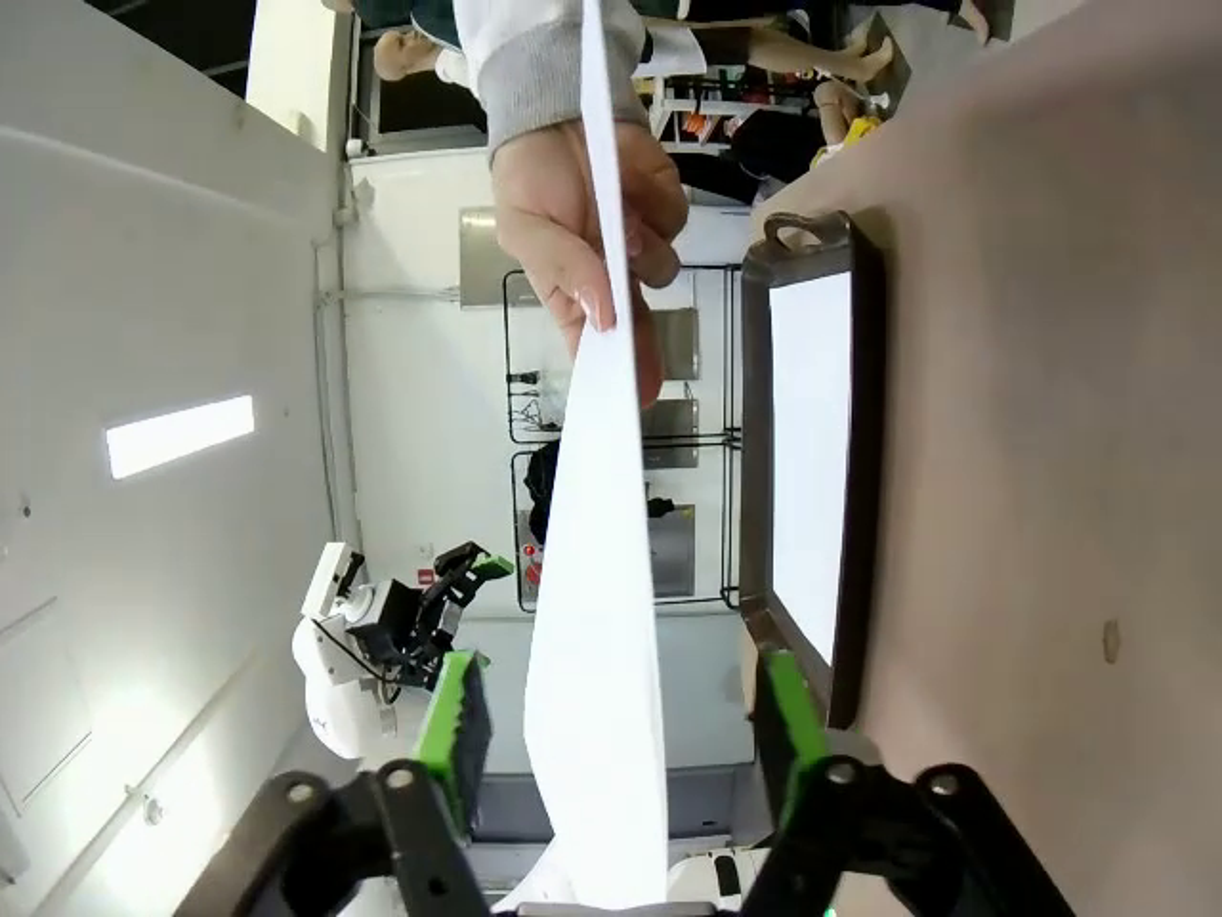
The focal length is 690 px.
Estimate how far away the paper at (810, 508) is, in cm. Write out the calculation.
Physical span ≈ 29.9 cm
Edge pixels: (810, 281), (810, 640)
Span in pixels = 640 - 281 = 359 px
Depth = focal length × physical span / span in pixels = 690 × 29.9 / 359 = 57.5 cm
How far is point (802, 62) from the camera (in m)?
1.89
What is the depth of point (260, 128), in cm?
283.5
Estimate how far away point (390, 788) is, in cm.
9.3
